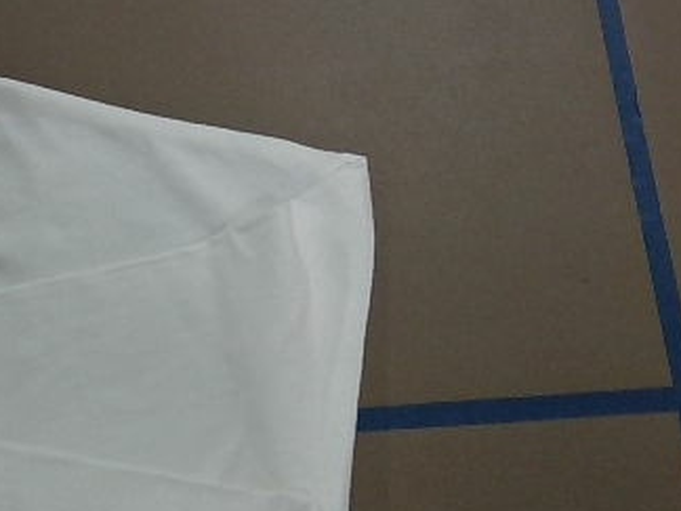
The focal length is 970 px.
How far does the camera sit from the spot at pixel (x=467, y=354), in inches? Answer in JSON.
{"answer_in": 16.5}

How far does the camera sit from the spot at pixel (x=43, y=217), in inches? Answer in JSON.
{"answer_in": 16.6}

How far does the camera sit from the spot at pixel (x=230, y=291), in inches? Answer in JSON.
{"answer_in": 16.3}

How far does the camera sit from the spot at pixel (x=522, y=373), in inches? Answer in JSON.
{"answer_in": 16.5}

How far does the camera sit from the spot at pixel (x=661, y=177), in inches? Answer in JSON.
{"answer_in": 17.7}

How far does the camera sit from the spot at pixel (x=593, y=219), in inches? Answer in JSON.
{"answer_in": 17.4}

